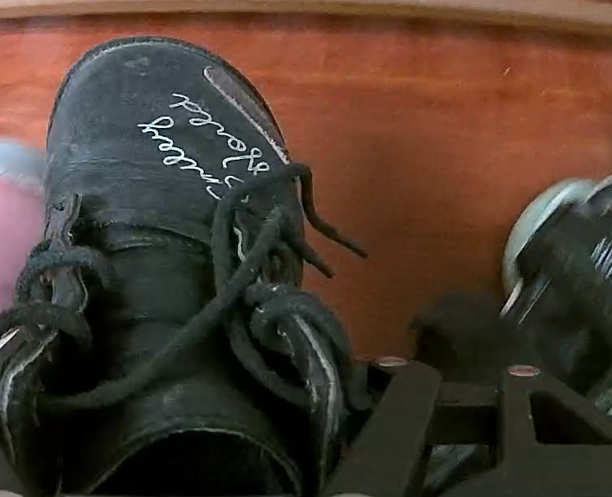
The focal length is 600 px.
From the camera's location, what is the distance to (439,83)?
0.38 meters

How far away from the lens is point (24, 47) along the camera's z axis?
40.7cm

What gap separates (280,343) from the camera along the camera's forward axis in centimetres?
9.9

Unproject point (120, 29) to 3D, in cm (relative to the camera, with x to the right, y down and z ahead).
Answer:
(-13.4, -16.1, 41.1)

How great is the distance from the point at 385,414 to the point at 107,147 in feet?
0.28

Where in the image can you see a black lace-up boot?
(161, 208)

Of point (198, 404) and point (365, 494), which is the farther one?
point (198, 404)

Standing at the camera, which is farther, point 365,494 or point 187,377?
point 187,377

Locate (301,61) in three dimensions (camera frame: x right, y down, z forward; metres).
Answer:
(-0.001, -0.124, 0.393)

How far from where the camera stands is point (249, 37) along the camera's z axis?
403mm

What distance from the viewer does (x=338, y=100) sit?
0.38 m

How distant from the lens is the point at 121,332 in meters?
0.10

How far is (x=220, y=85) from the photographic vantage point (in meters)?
0.14

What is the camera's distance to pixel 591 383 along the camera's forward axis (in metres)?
0.21

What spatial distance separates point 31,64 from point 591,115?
402 mm

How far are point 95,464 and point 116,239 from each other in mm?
44

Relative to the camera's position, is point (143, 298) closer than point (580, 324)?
Yes

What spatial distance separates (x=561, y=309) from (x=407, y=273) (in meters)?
0.12
